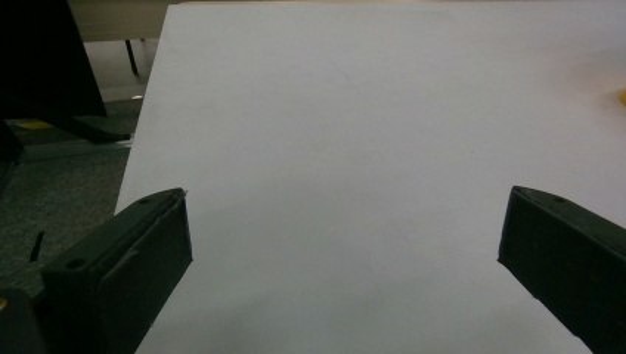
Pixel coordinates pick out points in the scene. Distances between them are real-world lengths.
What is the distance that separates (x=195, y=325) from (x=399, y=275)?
85 millimetres

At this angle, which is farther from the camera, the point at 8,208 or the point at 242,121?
the point at 8,208

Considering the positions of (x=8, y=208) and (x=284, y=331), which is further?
(x=8, y=208)

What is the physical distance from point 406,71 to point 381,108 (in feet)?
0.22

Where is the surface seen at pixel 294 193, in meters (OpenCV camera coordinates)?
(-0.010, 0.009, 0.169)

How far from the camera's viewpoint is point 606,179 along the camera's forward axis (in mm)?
193

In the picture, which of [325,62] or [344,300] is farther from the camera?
[325,62]

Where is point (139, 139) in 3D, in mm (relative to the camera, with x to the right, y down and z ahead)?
(-104, -23, 191)

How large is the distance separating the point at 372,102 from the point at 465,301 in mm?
149

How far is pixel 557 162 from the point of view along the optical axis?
0.20 metres

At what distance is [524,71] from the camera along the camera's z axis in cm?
28.9

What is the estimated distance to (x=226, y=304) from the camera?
0.415ft

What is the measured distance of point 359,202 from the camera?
0.17m

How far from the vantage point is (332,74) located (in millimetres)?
261

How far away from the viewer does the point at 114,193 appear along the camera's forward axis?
3.452ft

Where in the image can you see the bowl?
(622, 95)

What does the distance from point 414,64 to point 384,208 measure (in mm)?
175

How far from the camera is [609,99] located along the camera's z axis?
0.859 ft
